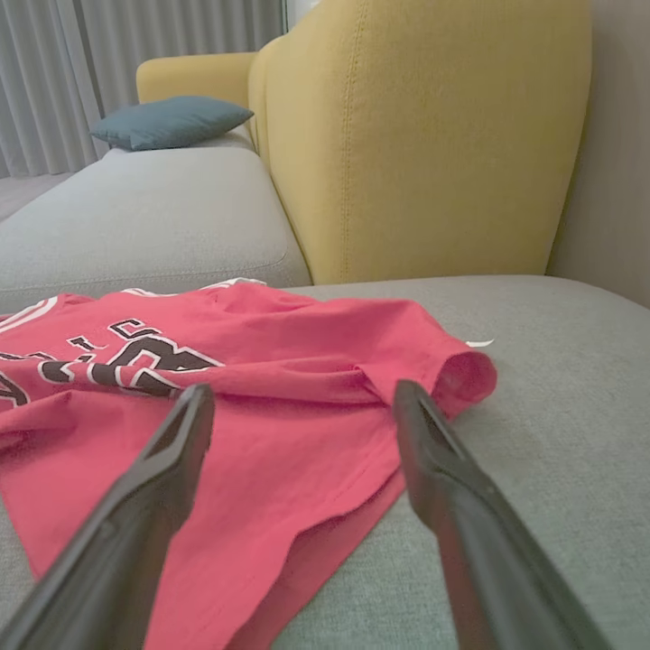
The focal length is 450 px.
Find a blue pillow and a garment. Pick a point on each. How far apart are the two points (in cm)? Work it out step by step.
Blue pillow: pixel (173, 123), depth ≈ 151.6 cm
Garment: pixel (37, 386), depth ≈ 25.2 cm
Difference in the image plane ≈ 87.3 cm
Depth difference = 151.6 − 25.2 = 126.4 cm
Total distance = √(difference in the image plane² + depth difference²) = √(87.3² + 126.4²) = 153.6 cm
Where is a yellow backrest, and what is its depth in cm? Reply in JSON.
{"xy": [418, 96], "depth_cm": 46.1}
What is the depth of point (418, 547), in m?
0.191
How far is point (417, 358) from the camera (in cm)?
23.6
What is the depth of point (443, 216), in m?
0.530
